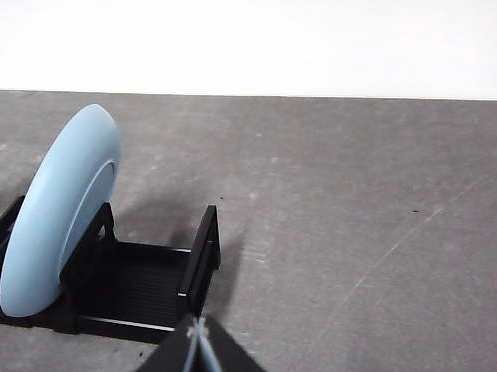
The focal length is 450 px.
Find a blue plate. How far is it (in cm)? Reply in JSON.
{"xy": [72, 184], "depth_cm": 32.3}
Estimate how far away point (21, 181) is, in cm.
62.7
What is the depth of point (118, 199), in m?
0.580
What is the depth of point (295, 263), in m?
0.471
